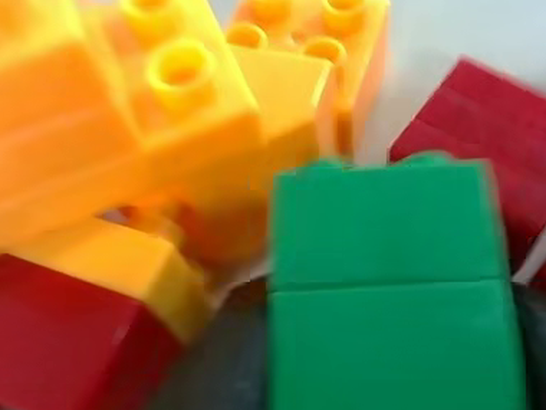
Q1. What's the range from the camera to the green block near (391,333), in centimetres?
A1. About 7.1 centimetres from the camera.

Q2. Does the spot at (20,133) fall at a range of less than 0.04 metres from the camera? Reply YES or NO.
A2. NO.

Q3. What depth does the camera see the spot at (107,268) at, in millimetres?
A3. It's 83 millimetres away.

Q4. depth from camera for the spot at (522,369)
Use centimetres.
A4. Around 6.8 centimetres.

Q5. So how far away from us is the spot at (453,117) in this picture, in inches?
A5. It's about 3.8 inches away.

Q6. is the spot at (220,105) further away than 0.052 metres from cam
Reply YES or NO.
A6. YES.

